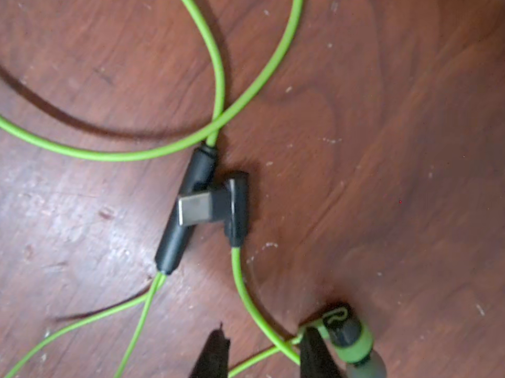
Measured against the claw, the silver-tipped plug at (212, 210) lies left.
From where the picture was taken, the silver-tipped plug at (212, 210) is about nine centimetres away.
